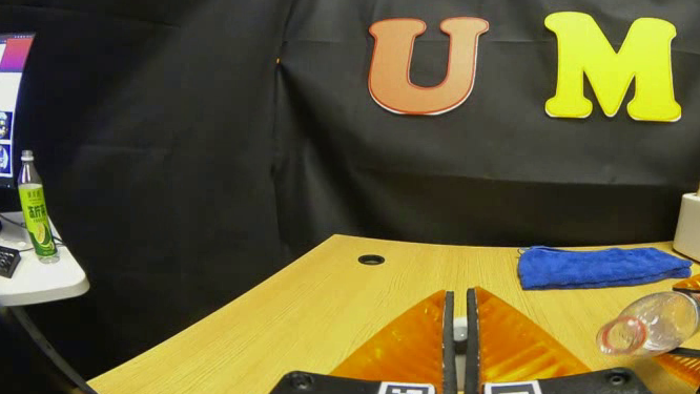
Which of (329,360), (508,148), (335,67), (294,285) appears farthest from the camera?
(335,67)

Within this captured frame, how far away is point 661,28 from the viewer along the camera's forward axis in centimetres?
39.3

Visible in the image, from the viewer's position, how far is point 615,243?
55.6cm

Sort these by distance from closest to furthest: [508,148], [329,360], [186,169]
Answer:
[329,360] → [508,148] → [186,169]

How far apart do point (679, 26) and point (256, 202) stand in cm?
114.1

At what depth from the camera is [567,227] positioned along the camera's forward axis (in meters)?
0.59

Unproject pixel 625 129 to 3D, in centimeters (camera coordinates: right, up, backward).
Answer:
(55.9, 14.6, -49.6)

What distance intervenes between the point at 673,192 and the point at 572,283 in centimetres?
37.3

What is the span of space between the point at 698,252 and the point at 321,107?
93.2 cm

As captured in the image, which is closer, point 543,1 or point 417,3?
point 543,1

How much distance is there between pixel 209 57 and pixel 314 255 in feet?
1.82

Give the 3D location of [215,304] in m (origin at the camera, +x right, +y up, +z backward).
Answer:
(-0.361, -0.307, -0.757)

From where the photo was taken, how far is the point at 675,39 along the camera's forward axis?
1.247 feet

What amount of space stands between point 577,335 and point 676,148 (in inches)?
20.93

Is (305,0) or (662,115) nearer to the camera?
(662,115)

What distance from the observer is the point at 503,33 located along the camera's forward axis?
604 millimetres

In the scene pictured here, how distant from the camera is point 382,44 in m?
0.74

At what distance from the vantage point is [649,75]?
17.34 inches

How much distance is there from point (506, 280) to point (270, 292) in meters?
0.38

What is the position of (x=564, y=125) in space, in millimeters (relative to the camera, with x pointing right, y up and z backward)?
(436, 162, -562)

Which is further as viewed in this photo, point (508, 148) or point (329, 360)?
point (508, 148)

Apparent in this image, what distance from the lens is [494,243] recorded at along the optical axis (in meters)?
0.67

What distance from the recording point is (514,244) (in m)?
0.65
